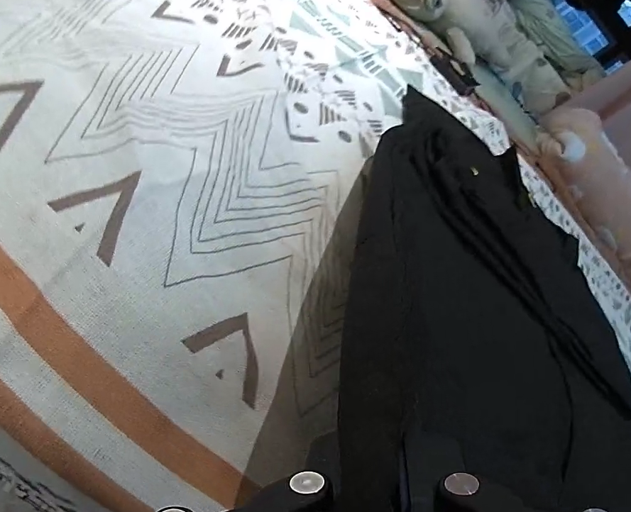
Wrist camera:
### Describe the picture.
A black garment lies on a patterned cream bedspread with orange stripes, with soft items along the far edge and gripper parts at the bottom.

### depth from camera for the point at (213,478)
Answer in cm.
14.0 cm

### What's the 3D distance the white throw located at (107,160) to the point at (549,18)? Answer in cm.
186.5 cm

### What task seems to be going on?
Handling or folding clothing

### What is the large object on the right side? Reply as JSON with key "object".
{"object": "black garment"}

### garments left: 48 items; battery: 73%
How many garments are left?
48 items

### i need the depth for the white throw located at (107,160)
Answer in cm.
17.9 cm

